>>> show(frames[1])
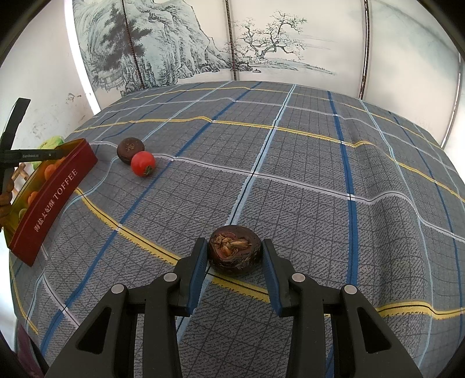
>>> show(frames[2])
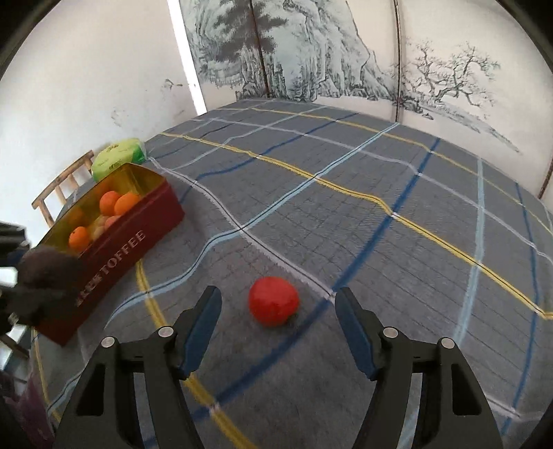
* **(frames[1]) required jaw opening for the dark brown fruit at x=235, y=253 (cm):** 3.5
